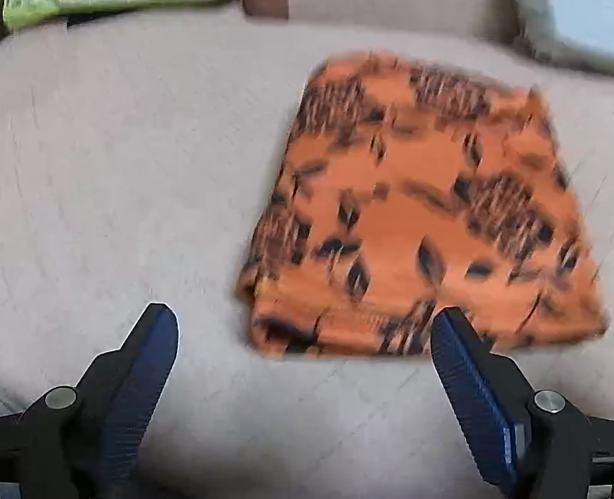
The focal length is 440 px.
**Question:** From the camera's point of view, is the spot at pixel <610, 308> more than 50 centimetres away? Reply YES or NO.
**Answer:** NO.

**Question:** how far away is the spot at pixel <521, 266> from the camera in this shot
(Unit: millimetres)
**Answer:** 267 millimetres.

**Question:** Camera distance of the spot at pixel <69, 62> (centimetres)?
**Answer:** 56 centimetres.

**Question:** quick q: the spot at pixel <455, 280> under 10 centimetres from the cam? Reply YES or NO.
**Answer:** NO.

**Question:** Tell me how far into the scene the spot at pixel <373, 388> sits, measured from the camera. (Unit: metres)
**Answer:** 0.25 metres.

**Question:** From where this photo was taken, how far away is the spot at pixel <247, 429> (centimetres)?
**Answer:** 24 centimetres.

